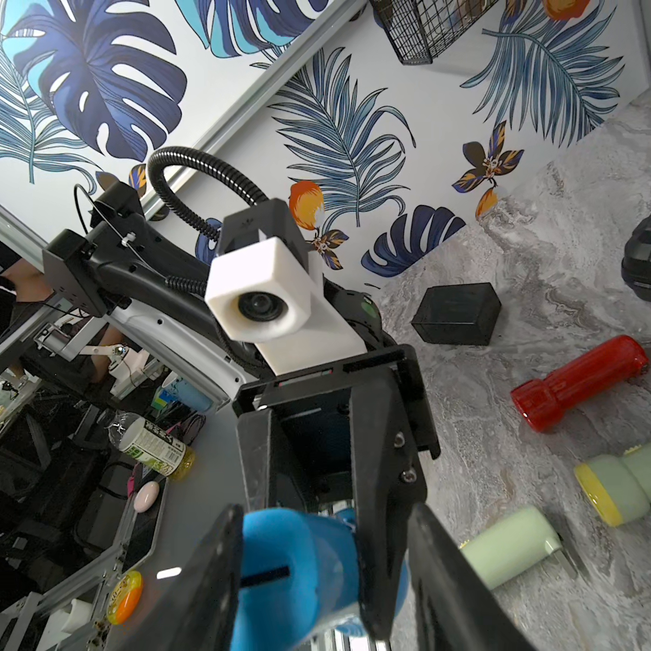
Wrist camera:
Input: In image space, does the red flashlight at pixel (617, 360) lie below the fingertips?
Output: no
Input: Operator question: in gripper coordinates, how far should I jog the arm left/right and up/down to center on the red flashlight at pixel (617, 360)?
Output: 278 millimeters right, 103 millimeters down
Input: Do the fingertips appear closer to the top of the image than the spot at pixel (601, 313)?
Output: no
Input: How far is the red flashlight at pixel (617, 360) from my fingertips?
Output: 380 millimeters
